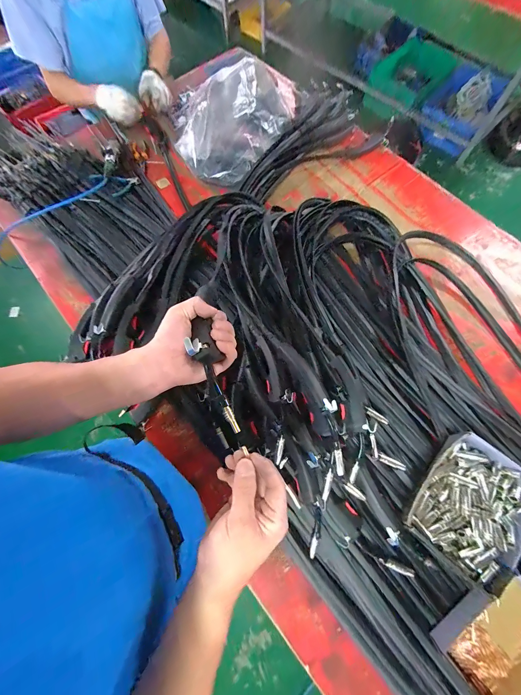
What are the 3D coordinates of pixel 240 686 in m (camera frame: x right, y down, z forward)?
(-0.082, 1.381, 1.131)

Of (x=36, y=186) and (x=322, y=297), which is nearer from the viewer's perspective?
(x=322, y=297)

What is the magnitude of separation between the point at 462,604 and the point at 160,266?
3.286 ft

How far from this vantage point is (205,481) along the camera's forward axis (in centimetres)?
65.4

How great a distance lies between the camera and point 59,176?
0.90 m

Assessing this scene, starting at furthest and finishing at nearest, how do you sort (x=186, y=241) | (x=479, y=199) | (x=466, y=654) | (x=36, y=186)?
(x=479, y=199) > (x=36, y=186) > (x=186, y=241) > (x=466, y=654)

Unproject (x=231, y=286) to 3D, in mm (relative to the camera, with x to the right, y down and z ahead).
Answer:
(-75, -161, 734)

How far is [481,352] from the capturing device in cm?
76.2

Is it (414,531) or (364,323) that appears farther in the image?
(364,323)

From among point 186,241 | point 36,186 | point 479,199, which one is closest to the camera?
point 186,241

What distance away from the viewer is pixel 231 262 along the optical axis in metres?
0.75

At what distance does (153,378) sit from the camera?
1.168 ft

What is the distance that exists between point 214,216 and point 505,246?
2.987 feet

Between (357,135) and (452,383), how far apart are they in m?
0.92

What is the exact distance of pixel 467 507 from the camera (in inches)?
22.31

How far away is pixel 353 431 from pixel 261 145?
92.6 centimetres

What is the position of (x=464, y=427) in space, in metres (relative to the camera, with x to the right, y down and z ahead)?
(0.486, 0.191, 0.663)

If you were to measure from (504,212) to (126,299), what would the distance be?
8.310 feet

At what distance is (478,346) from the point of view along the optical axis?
76.8 cm

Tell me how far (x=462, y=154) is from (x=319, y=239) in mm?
2063

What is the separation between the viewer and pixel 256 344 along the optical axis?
650mm

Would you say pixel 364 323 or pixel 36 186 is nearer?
pixel 364 323

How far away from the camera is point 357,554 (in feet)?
1.86
